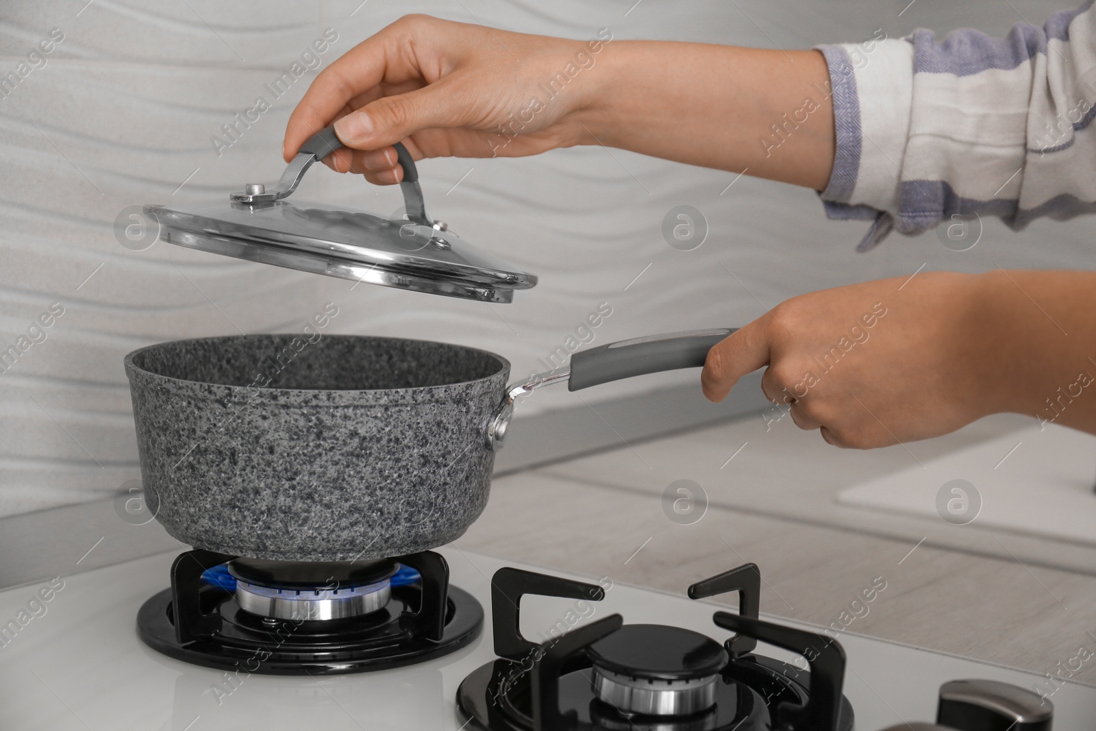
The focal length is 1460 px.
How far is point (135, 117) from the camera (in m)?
0.771
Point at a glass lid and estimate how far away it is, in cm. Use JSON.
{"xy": [342, 236], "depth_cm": 59.4}
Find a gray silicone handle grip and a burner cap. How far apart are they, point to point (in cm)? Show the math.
Gray silicone handle grip: pixel (644, 356), depth ~ 64.4 cm
Burner cap: pixel (312, 573), depth ~ 65.8 cm
Offset in the image plane ~ 17.8 cm
Depth offset = 65.8 - 64.4 = 1.4 cm
Total distance = sqrt(offset in the image plane**2 + depth offset**2) = sqrt(17.8**2 + 1.4**2) = 17.9 cm
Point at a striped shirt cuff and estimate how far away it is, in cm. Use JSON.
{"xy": [868, 126], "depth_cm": 77.1}
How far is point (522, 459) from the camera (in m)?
0.996
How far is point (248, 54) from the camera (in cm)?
82.3
